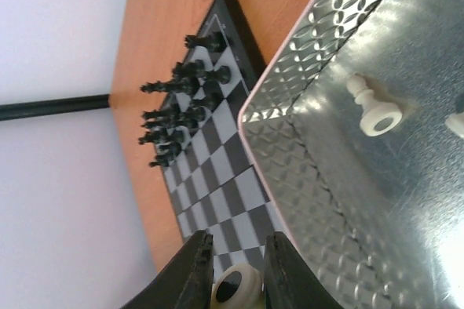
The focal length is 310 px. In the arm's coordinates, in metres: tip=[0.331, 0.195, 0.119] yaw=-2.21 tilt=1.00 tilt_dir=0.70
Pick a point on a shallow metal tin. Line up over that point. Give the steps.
Shallow metal tin: pixel (384, 218)
Going straight down, the gripper lands at: (424, 169)
Error right in the image: about -0.016 m
Error up in the image: about -0.036 m
Image right, in the arm's axes = (cos(yaw), sin(yaw)) = (cos(-2.21), sin(-2.21)) = (-0.597, -0.803)
Image up, in the arm's axes = (-sin(yaw), cos(yaw)) = (0.803, -0.597)
Move = error right * image right + error up * image up = -0.016 * (-0.597, -0.803) + (-0.036) * (0.803, -0.597) = (-0.019, 0.034) m
New position = tip + move = (0.331, 0.195) + (-0.019, 0.034) = (0.312, 0.229) m
Distance to move = sqrt((-0.019)^2 + 0.034^2) = 0.039 m
Already lined up (within 0.02 m)? 0.039 >= 0.02, so no
